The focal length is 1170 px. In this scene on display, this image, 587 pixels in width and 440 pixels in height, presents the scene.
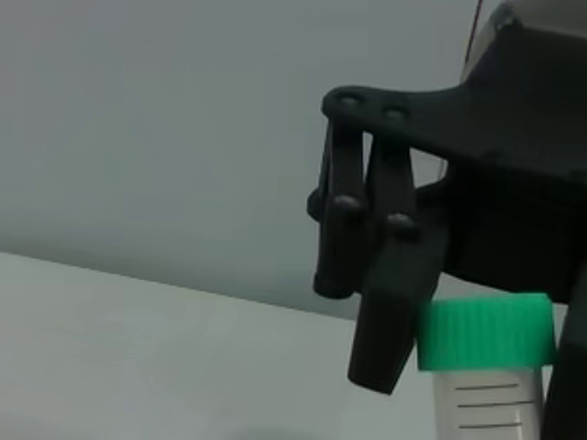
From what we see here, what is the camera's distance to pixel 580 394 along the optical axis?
0.238m

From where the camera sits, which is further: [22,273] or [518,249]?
[22,273]

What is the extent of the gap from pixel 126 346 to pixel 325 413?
0.126 meters

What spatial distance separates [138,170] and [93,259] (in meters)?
0.073

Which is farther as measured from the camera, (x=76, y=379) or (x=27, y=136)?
(x=27, y=136)

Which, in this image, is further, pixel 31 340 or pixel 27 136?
pixel 27 136

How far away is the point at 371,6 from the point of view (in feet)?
2.514

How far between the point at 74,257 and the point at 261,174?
5.79 inches

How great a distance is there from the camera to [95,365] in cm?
64.9

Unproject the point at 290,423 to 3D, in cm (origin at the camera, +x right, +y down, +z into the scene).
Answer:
(-0.1, 11.0, 62.7)

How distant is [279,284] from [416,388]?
152 mm

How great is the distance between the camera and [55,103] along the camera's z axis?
0.796m

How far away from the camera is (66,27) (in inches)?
30.76

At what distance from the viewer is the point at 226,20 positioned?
773mm

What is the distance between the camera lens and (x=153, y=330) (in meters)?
0.715

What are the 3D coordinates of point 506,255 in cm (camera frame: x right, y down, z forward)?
(5.2, 0.9, 29.4)

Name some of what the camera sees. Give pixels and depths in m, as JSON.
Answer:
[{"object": "green cap", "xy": [483, 330], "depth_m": 0.238}]

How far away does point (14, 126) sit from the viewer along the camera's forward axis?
80.2 centimetres
